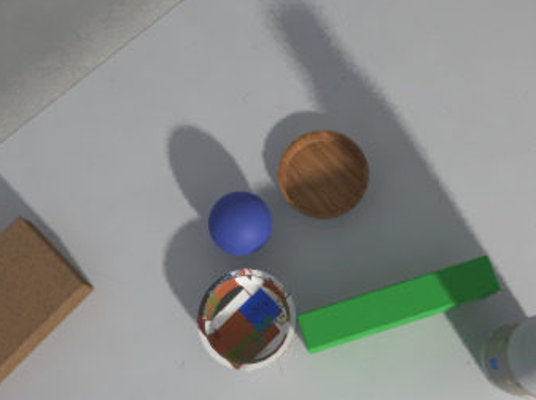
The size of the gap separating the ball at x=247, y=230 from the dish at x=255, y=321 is 10 mm.
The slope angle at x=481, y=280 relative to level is 0 degrees.
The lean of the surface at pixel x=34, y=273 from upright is 90 degrees.
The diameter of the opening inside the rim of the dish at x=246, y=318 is 56 mm.
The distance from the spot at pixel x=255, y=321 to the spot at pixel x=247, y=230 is 65 mm.
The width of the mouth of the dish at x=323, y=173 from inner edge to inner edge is 58 mm.
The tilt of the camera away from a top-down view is 14 degrees.
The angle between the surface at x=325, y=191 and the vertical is 90 degrees.
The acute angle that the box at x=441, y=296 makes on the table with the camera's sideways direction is 17 degrees.
